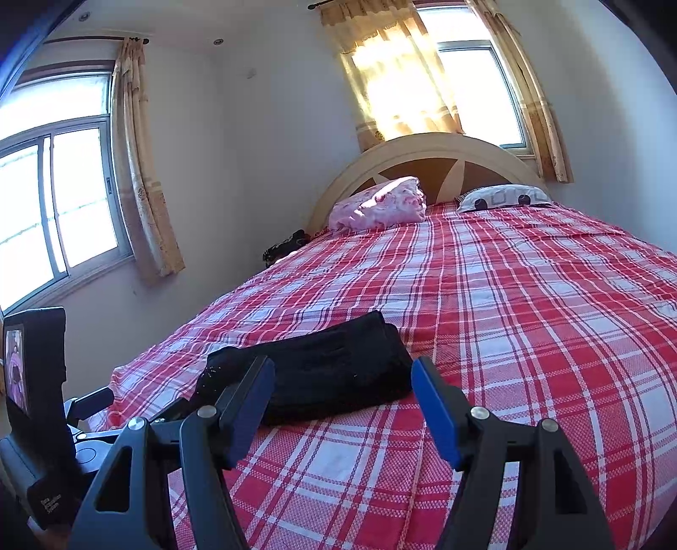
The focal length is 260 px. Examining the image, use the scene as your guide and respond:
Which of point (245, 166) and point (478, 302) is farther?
point (245, 166)

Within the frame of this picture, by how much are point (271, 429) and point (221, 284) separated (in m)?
1.738

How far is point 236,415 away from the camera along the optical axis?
7.6 centimetres

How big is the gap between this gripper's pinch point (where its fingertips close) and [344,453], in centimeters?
15.2

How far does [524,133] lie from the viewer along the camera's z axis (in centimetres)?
126.8

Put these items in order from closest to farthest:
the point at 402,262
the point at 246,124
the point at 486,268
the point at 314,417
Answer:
the point at 314,417 → the point at 486,268 → the point at 402,262 → the point at 246,124

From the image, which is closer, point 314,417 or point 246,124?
point 314,417

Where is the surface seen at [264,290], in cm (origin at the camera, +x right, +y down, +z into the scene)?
(-23.9, -0.5, 78.8)

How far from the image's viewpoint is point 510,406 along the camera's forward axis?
188 millimetres

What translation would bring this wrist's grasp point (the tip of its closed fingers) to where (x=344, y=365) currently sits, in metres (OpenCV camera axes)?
(0.003, 0.055, 0.190)

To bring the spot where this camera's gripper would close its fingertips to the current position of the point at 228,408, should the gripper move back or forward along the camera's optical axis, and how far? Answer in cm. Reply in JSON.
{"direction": "back", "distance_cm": 5.0}

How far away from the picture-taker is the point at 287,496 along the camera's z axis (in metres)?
0.180

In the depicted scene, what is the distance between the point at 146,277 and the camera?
3.928ft

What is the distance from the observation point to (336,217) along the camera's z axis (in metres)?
1.470

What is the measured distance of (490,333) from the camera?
320mm

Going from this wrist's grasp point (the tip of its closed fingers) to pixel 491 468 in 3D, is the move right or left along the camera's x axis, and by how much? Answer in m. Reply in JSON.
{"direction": "right", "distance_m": 0.039}

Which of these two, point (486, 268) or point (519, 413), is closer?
point (519, 413)

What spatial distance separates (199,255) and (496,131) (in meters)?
2.322

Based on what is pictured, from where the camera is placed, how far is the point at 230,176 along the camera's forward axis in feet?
6.400

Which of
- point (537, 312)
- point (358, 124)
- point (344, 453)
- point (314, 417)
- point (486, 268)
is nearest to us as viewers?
point (344, 453)

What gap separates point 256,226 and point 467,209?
175.3 cm

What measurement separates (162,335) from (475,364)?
1628 mm

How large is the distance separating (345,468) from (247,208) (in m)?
2.298

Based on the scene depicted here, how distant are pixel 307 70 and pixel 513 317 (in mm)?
2288

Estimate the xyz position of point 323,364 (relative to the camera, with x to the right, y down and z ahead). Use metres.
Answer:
(-0.024, 0.094, 0.334)

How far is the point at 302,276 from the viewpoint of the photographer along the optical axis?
0.844 m

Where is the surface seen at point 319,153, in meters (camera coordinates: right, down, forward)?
(-0.171, -1.086, 1.824)
